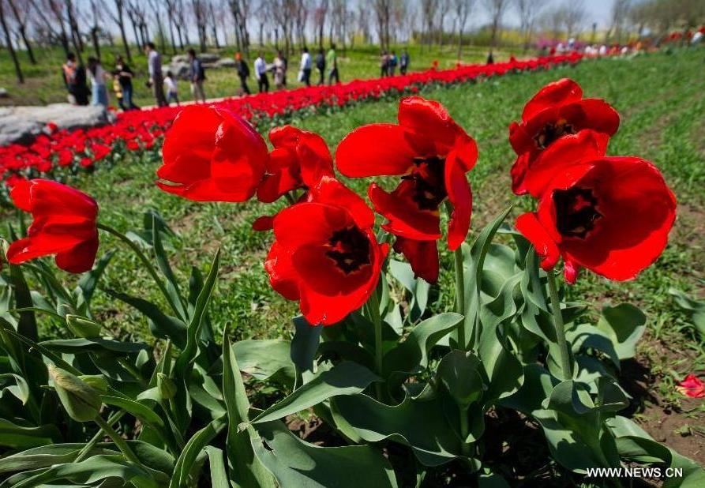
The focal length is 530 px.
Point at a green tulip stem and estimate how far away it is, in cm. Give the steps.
Pixel: (376, 338)
Edge pixels: (374, 290), (380, 400)
Size in pixels = √((380 − 374)² + (400 − 290)²) = 110 px
True size ≈ 8.5 cm
Distance from the camera = focal length × true size ÷ size in pixels = 530 × 8.5 ÷ 110 = 41.0 cm
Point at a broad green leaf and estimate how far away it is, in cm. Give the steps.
Pixel: (235, 420)
Edge pixels: (226, 327), (251, 485)
Size in pixels = √((251 − 226)² + (485 − 327)²) = 160 px
True size ≈ 12.3 cm
Distance from the camera = focal length × true size ÷ size in pixels = 530 × 12.3 ÷ 160 = 40.7 cm
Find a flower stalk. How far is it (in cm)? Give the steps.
Pixel: (559, 327)
Edge pixels: (549, 271), (568, 379)
Size in pixels = √((568 − 549)² + (379 − 271)²) = 110 px
True size ≈ 8.6 cm
Distance from the camera = focal length × true size ÷ size in pixels = 530 × 8.6 ÷ 110 = 41.4 cm
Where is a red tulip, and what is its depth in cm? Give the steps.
Pixel: (419, 172)
Edge pixels: (400, 103), (436, 276)
Size in pixels = √((436 − 400)² + (276 − 103)²) = 177 px
True size ≈ 11.3 cm
Distance from the camera = focal length × true size ÷ size in pixels = 530 × 11.3 ÷ 177 = 33.8 cm
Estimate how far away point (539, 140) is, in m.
0.388
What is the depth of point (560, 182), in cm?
31.9
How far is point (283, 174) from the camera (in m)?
0.370
